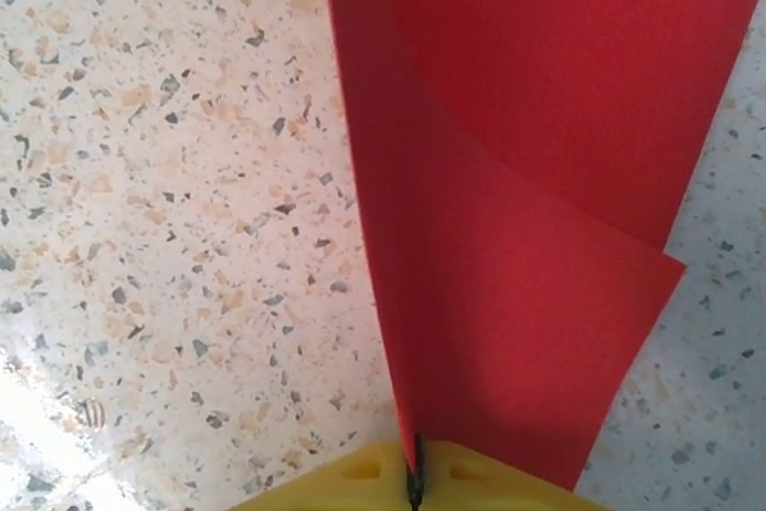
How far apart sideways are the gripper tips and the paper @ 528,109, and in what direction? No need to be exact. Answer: 20 millimetres right
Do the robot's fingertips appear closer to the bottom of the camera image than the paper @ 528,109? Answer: yes
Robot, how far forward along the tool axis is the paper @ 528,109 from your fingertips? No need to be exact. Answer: ~42 millimetres
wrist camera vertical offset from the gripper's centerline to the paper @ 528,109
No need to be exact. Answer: 47 millimetres up
